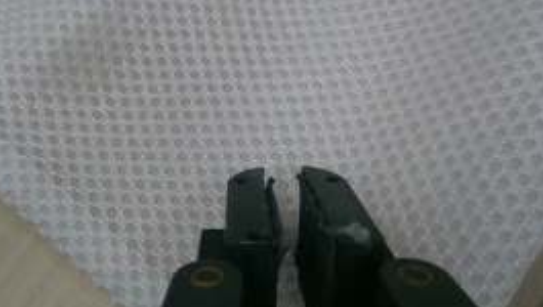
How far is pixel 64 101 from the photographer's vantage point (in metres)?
0.133

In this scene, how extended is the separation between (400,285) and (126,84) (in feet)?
0.338

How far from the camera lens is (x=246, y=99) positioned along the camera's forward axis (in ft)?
0.443

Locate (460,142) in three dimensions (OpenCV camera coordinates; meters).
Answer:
(0.051, -0.003, 0.123)

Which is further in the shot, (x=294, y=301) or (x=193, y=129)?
(x=193, y=129)

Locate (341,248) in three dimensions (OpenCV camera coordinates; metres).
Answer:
(0.011, 0.015, 0.071)

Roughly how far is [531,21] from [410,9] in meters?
0.033

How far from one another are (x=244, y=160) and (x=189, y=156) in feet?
0.054

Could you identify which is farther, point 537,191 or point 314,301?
point 537,191

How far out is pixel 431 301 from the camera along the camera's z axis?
0.062 meters

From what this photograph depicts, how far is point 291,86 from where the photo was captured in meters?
0.136

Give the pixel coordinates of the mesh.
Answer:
(224,60)

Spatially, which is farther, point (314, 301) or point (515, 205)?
point (515, 205)

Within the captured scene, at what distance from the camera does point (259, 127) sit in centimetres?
13.2

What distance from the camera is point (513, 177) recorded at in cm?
11.7

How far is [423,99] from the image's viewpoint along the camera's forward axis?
131mm

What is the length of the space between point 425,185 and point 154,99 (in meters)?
0.082

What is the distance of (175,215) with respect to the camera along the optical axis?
0.409 feet
